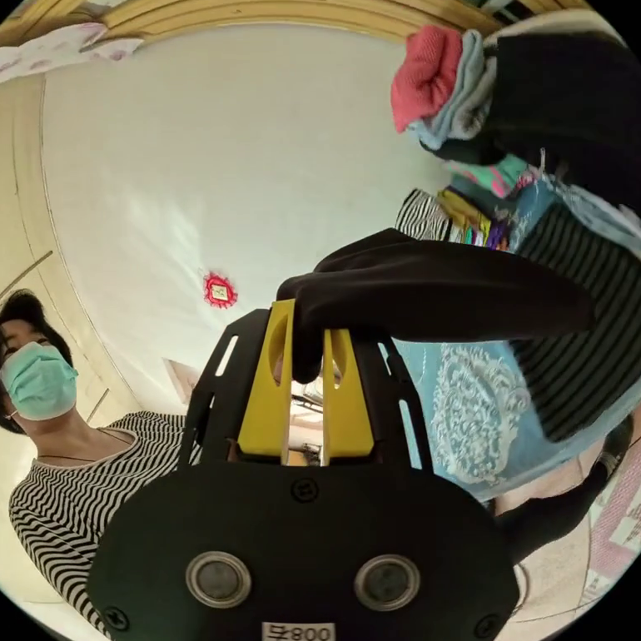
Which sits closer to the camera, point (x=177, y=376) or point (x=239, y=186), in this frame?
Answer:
point (x=239, y=186)
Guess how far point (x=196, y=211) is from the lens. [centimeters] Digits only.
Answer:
107.1
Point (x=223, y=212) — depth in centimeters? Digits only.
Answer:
107.5
